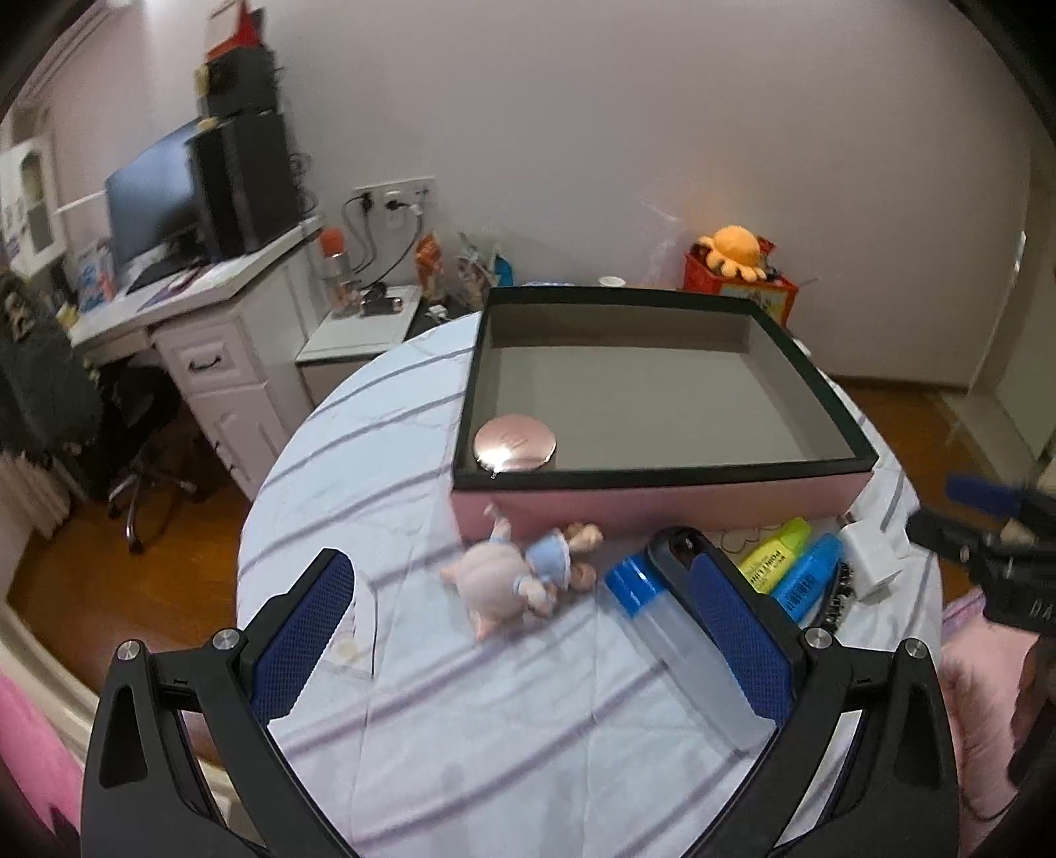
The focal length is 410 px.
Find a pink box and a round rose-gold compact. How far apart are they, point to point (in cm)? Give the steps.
Pink box: at (660, 505), depth ≈ 21.1 cm
Round rose-gold compact: at (515, 446), depth ≈ 21.8 cm
Difference across the image ≈ 8.6 cm
Depth difference = 21.8 − 21.1 = 0.7 cm
Straight-line distance = √(difference across the image² + depth difference²) = √(8.6² + 0.7²) = 8.6 cm
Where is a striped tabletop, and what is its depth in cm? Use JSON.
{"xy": [423, 720], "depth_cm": 15.4}
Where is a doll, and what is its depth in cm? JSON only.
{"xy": [522, 581], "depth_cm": 18.3}
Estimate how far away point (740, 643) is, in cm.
7.6
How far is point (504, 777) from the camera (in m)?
0.133
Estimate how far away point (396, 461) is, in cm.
28.0
